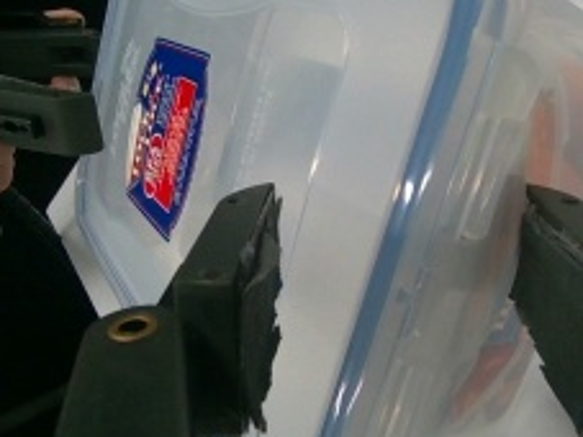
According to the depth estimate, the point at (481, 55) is 76 millimeters from the camera.
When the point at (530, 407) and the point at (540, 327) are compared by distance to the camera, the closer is the point at (540, 327).
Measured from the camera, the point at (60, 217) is 420 millimeters away.
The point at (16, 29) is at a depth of 265 millimeters.
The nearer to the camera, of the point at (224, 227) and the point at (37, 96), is the point at (224, 227).
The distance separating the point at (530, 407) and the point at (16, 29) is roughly 262 millimeters.
